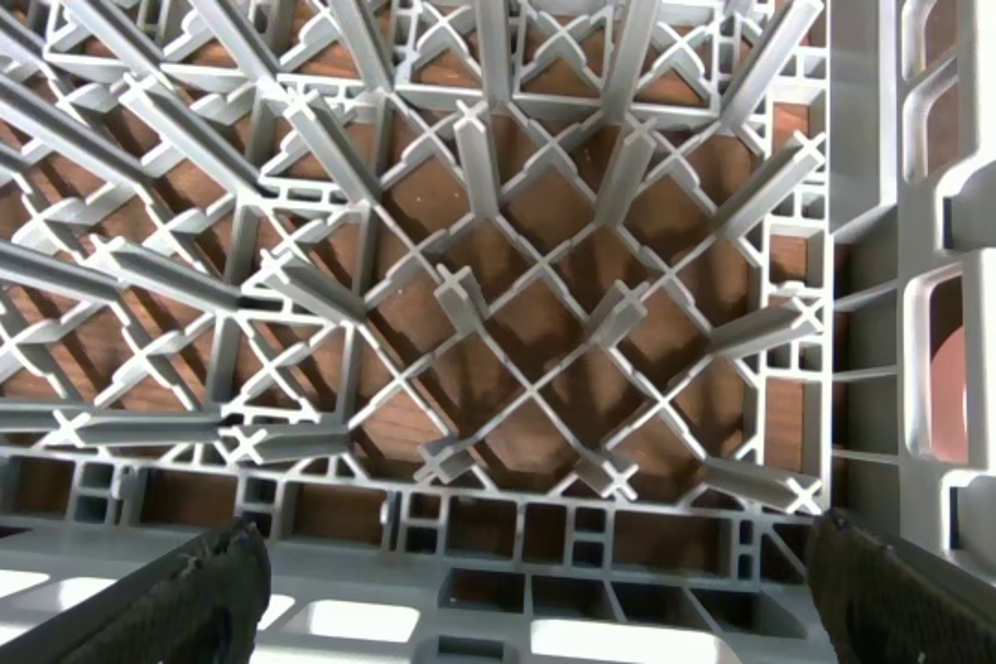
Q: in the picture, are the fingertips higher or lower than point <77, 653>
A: higher
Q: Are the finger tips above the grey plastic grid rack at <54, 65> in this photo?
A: no
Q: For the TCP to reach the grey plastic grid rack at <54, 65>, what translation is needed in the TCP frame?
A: 8.7in left; 2.5in up; 9.1in forward
